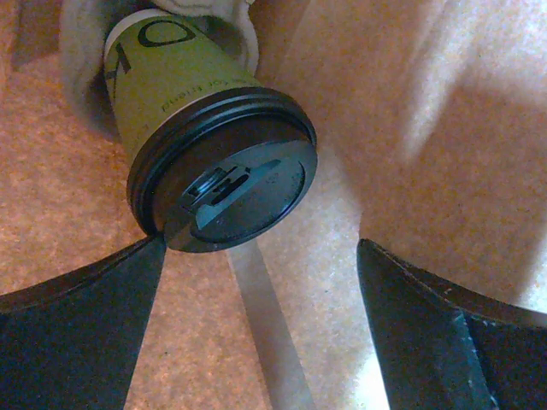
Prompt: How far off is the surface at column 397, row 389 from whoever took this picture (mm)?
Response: 102 millimeters

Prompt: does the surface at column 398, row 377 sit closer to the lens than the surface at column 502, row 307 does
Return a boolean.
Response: false

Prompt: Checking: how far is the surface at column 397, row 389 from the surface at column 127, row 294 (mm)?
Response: 92 millimeters

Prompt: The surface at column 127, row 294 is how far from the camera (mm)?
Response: 114 millimeters

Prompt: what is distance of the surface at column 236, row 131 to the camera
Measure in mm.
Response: 111 millimeters

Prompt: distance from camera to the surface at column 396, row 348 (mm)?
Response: 103 millimeters

